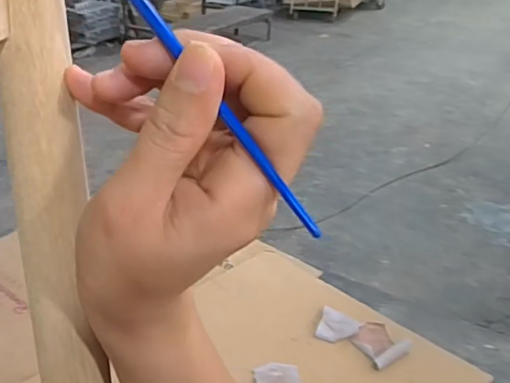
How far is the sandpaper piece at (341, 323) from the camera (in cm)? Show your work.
Edge pixels: (319, 317), (358, 332)
Actual span ≈ 11.1 cm
Span in the image = √((358 - 319)² + (332 - 317)²) = 42 px
Focal length ≈ 540 px
Depth = focal length · actual span / span in the image = 540 · 11.1 / 42 = 142.7 cm
